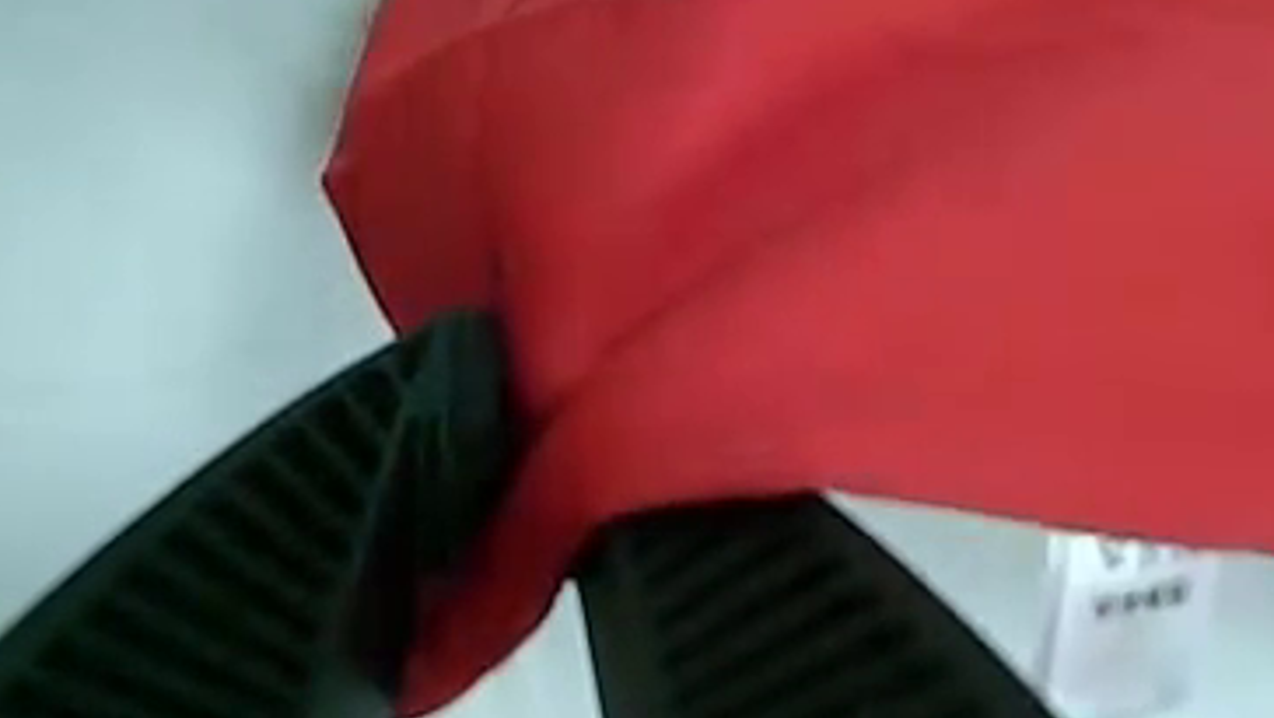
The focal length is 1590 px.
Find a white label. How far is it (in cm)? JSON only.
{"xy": [1118, 621], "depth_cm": 21.7}
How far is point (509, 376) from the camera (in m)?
0.132
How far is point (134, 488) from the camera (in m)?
0.225
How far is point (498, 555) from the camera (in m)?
0.126
